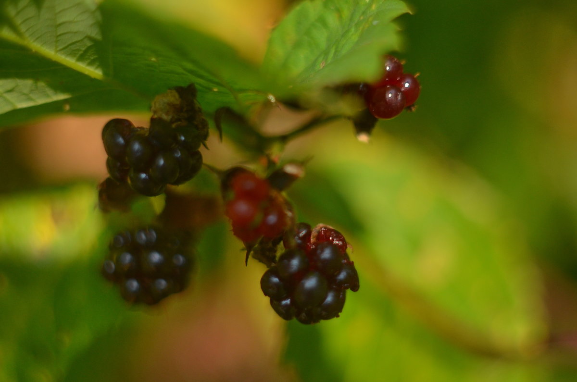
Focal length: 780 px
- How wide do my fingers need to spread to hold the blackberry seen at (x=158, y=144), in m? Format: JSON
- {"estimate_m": 0.014}
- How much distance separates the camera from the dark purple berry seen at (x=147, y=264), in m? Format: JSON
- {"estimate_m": 0.109}
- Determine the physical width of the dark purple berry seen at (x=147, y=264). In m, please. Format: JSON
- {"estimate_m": 0.013}
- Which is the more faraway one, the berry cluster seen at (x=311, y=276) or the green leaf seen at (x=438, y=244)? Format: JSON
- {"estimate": "green leaf"}
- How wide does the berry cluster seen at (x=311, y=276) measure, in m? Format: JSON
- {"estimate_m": 0.012}
